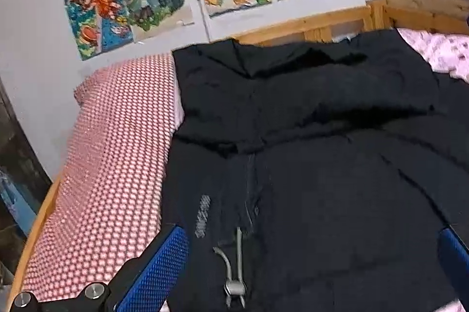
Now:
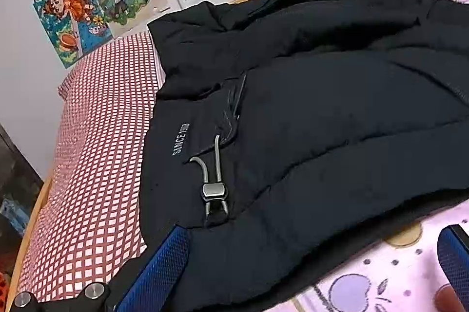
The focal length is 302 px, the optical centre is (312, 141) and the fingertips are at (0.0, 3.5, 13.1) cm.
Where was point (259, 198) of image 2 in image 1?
[273, 301]
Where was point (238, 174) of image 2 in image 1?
[256, 273]
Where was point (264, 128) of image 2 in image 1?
[282, 227]
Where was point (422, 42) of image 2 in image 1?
[430, 142]
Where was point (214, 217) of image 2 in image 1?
[233, 307]
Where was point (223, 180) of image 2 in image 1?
[243, 278]
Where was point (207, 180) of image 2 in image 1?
[230, 276]
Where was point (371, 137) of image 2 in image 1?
[371, 263]
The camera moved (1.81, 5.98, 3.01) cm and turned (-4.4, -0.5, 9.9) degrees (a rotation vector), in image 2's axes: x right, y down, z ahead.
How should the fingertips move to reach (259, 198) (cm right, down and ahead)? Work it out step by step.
Same point in image 1: (273, 301)
Lens distortion: too large to triangulate
Estimated depth ≈ 13.8 cm
Right of the camera = (x - centre x) × depth / focal length = (259 - 312) × 13.8 / 302 = -2.4 cm
Down from the camera = (y - centre y) × depth / focal length = (198 - 141) × 13.8 / 302 = 2.6 cm
From the fingertips = (right, down, depth) - fingertips = (-2.4, 2.6, 13.8) - (0.0, 3.5, 13.1) = (-2.4, -0.9, 0.7) cm
Would the fingertips close on that exact spot? maybe
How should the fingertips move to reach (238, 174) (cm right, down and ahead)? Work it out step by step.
Same point in image 1: (256, 273)
Lens distortion: too large to triangulate
Estimated depth ≈ 15.1 cm
Right of the camera = (x - centre x) × depth / focal length = (238 - 312) × 15.1 / 302 = -3.7 cm
Down from the camera = (y - centre y) × depth / focal length = (174 - 141) × 15.1 / 302 = 1.7 cm
From the fingertips = (right, down, depth) - fingertips = (-3.7, 1.7, 15.1) - (0.0, 3.5, 13.1) = (-3.7, -1.8, 2.0) cm
Would the fingertips close on that exact spot? no
